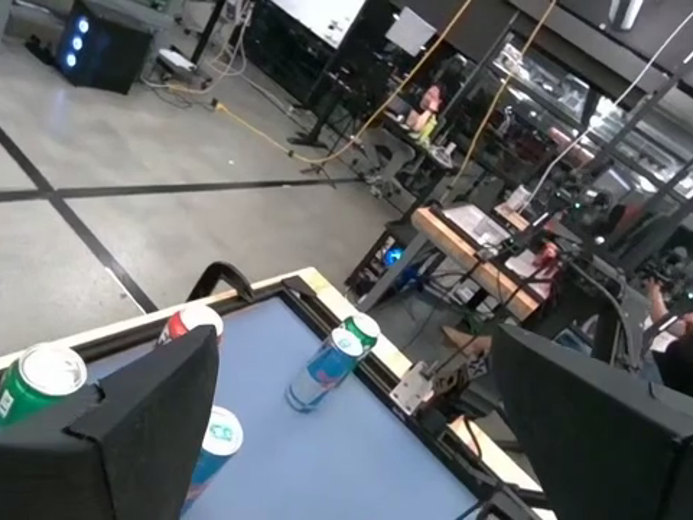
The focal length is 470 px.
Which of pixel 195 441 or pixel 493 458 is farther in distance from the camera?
pixel 493 458

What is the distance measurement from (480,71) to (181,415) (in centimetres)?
422.3

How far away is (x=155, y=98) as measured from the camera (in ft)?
10.668

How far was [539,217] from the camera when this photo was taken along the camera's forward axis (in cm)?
216.7

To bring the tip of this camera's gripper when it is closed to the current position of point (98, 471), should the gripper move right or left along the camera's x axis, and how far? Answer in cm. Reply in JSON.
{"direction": "left", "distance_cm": 3.3}

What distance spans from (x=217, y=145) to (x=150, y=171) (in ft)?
2.838

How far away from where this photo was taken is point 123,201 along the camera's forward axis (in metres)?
2.146

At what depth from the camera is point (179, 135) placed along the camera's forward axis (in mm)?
3040

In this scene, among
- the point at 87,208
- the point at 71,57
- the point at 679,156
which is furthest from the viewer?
the point at 679,156

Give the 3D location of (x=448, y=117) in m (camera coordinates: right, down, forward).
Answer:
(0.836, -1.180, 3.949)

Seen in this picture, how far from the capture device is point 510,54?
12.844 feet

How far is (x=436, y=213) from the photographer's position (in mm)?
2083

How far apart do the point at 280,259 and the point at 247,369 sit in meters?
1.940

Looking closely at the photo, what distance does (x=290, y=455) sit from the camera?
0.624 metres

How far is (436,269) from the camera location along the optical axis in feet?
9.720

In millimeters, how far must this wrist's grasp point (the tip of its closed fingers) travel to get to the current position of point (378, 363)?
793

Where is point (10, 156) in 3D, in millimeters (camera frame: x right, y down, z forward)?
(-1464, -451, 1920)

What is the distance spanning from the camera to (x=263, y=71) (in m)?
5.059

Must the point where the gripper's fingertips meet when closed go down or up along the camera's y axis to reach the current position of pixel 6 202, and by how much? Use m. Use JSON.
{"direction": "up", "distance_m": 0.242}

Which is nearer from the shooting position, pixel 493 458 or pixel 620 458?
pixel 620 458

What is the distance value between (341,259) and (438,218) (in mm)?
1153

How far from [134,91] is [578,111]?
3415mm

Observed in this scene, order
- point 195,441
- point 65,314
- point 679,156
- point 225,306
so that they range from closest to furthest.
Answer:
point 195,441 → point 225,306 → point 65,314 → point 679,156

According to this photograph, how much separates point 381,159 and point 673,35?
7.540 ft

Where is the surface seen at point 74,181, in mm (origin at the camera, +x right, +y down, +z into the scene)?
(-1247, -361, 2044)

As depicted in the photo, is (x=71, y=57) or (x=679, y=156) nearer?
(x=71, y=57)

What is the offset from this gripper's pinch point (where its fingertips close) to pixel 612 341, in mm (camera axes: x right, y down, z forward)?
(323, 80, 482)
